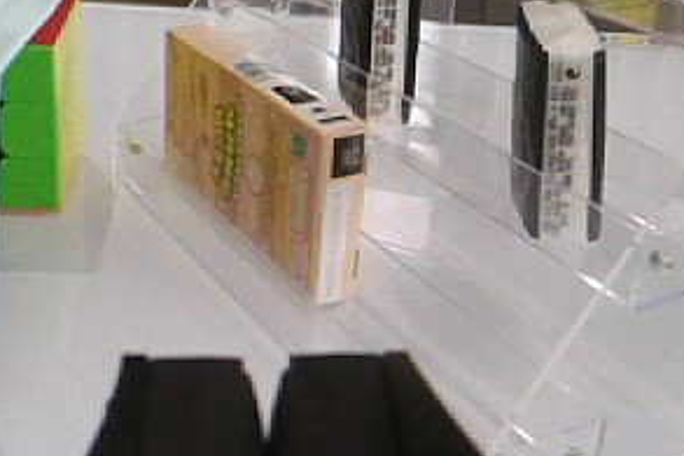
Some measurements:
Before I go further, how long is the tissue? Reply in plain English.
8.3 cm, roughly.

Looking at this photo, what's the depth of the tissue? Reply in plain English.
39.3 cm from the camera.

